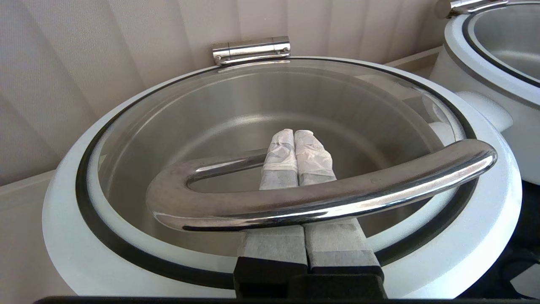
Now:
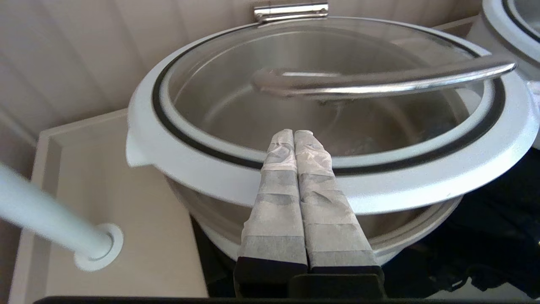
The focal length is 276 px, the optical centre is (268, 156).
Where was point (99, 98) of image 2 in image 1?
[44, 153]
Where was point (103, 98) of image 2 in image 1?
[50, 153]
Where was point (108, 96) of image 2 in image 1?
[55, 151]
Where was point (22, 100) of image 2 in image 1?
out of view
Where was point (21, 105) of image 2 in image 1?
out of view
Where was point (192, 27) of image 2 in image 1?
[146, 73]
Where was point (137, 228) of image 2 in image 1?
out of view
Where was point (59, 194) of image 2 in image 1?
out of view
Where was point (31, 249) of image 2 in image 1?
out of view
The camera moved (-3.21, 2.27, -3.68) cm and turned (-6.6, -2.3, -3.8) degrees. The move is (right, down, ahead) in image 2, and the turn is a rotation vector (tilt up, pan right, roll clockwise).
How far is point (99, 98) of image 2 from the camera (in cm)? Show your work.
In image 1: (44, 153)
Lens distortion: small
Corrected for the turn = (44, 153) rotated by (6.6, 2.3, 3.8) degrees = (61, 107)
Disparity in x = 61 - 99 = -38 px
Pixels from centre = 61 - 268 = -207 px
Depth = (focal length * move right - pixels from centre * move ahead) / disparity = (276 * (-3.21) - (-207) * (-3.68)) / (-38) = (-885.96 - 761.76) / (-38) = -1647.72 / (-38) = 43.4 cm
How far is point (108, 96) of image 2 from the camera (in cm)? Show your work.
In image 1: (55, 151)
Lens distortion: small
Corrected for the turn = (55, 151) rotated by (6.6, 2.3, 3.8) degrees = (72, 106)
Disparity in x = 72 - 108 = -36 px
Pixels from centre = 72 - 268 = -196 px
Depth = (focal length * move right - pixels from centre * move ahead) / disparity = (276 * (-3.21) - (-196) * (-3.68)) / (-36) = (-885.96 - 721.28) / (-36) = -1607.24 / (-36) = 44.6 cm
